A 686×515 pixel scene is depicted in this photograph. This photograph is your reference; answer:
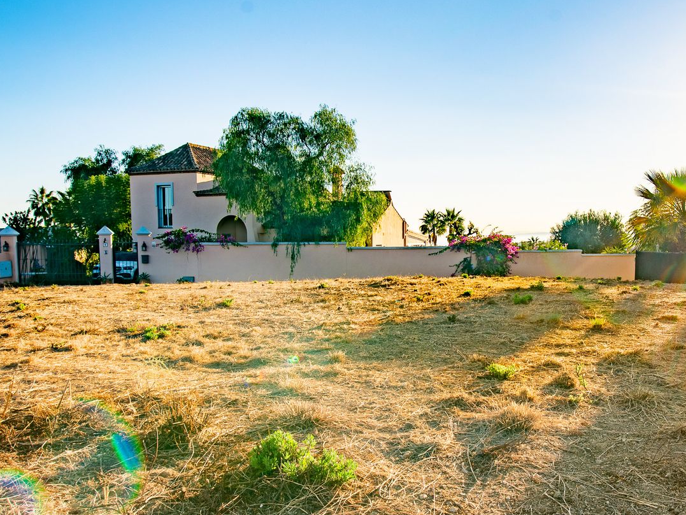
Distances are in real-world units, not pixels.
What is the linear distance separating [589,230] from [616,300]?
88.0 ft

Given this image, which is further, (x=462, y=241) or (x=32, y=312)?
(x=462, y=241)

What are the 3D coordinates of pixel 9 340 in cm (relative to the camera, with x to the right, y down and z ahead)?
(-359, 95, 661)

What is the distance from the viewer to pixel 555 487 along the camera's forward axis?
8.45ft

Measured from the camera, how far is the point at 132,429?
3.75 metres

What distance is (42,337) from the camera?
6.75 metres

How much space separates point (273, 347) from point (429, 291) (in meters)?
5.68

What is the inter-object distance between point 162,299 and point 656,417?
8.80 m

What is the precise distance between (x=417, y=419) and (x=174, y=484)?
5.22 feet

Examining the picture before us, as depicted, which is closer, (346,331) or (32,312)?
(346,331)

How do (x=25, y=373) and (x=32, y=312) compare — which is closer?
(x=25, y=373)

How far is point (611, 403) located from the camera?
3686 mm

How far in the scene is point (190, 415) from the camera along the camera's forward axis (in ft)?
12.4

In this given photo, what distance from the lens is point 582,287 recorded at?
1147 cm

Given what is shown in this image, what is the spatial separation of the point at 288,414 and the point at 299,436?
397 millimetres

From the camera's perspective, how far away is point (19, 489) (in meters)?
3.06

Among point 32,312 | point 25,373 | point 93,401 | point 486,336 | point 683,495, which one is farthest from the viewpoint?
point 32,312

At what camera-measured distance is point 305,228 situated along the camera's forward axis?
26051mm

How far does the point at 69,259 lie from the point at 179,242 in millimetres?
3661

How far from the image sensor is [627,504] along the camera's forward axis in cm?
236

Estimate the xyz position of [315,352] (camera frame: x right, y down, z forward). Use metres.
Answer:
(-0.25, 1.06, 5.94)

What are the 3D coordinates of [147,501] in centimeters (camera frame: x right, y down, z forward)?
(-96, 125, 284)

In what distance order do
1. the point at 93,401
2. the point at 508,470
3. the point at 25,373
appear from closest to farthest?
1. the point at 508,470
2. the point at 93,401
3. the point at 25,373
